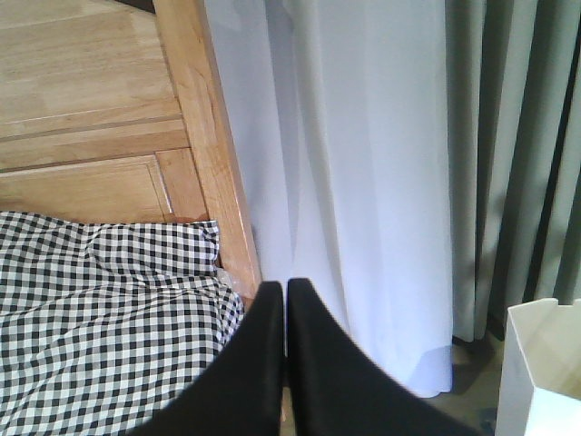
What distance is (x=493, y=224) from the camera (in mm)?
1042

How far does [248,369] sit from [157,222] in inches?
31.90

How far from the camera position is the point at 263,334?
89 millimetres

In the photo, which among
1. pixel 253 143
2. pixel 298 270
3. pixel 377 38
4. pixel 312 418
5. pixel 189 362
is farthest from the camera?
pixel 298 270

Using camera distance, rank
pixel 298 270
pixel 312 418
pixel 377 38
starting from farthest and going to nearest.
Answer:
pixel 298 270, pixel 377 38, pixel 312 418

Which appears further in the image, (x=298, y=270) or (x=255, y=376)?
(x=298, y=270)

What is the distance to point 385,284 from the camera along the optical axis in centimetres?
96.9

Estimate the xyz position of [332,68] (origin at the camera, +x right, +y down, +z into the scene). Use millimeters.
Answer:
(91, -223, 774)

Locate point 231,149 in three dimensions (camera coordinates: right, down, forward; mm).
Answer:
(-86, -88, 799)

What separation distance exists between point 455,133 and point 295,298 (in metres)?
0.930

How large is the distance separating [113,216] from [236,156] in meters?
0.260

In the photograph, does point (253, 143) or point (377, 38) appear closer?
point (377, 38)

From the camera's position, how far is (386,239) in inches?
36.76

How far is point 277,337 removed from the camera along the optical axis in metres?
0.089

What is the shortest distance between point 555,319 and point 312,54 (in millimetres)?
587

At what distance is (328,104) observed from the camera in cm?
78.9

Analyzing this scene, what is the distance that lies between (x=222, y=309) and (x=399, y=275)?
0.400 m

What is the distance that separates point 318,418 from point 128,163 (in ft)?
2.598

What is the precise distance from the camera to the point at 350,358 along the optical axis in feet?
0.263

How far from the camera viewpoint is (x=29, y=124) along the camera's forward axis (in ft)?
2.532

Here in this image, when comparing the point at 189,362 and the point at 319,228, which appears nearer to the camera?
the point at 189,362

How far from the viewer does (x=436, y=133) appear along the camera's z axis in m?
0.837

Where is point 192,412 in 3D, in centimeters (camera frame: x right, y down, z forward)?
(-1.2, 3.0, 6.3)
